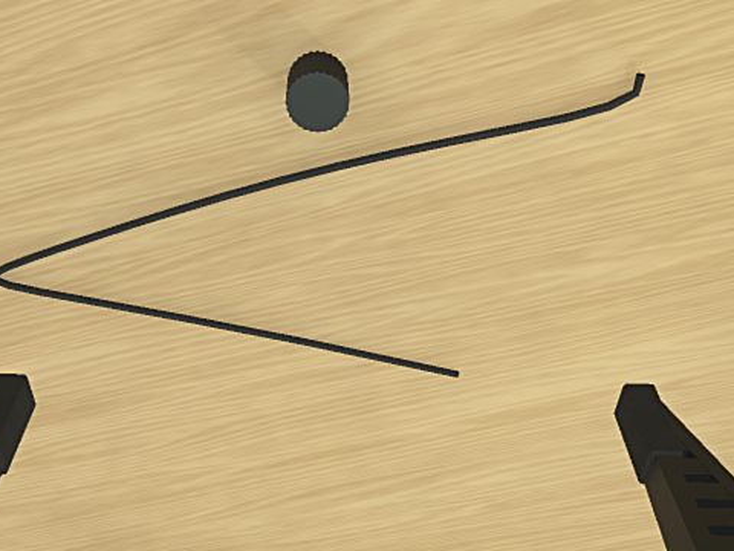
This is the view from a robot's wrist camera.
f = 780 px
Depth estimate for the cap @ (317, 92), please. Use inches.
approx. 10.3 inches
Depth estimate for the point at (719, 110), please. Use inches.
approx. 11.6 inches
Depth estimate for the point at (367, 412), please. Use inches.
approx. 14.9 inches
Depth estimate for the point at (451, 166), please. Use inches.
approx. 11.9 inches
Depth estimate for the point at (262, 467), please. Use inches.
approx. 15.7 inches
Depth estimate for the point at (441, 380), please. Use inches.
approx. 14.5 inches
